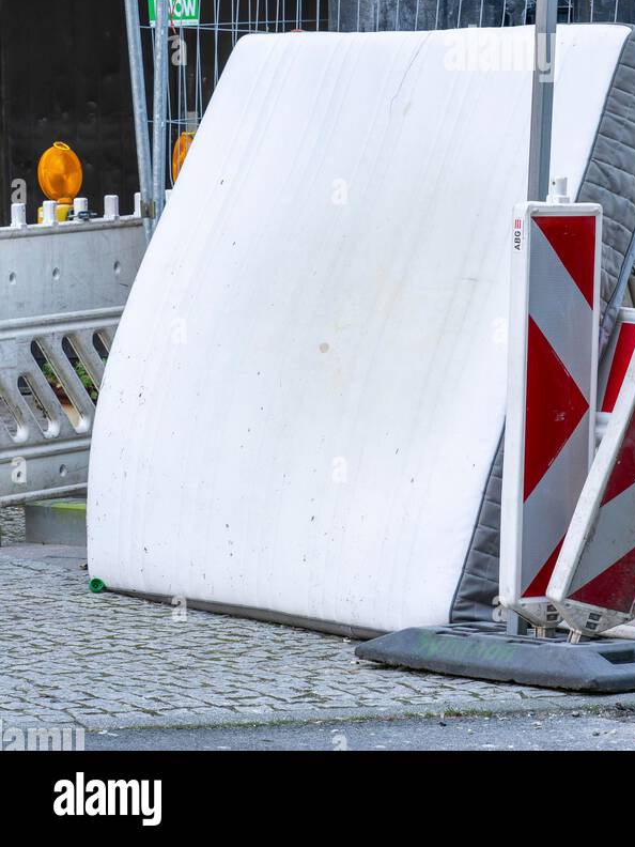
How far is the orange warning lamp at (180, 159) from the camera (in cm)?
1773.4
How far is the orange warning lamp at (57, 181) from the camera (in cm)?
1828.1
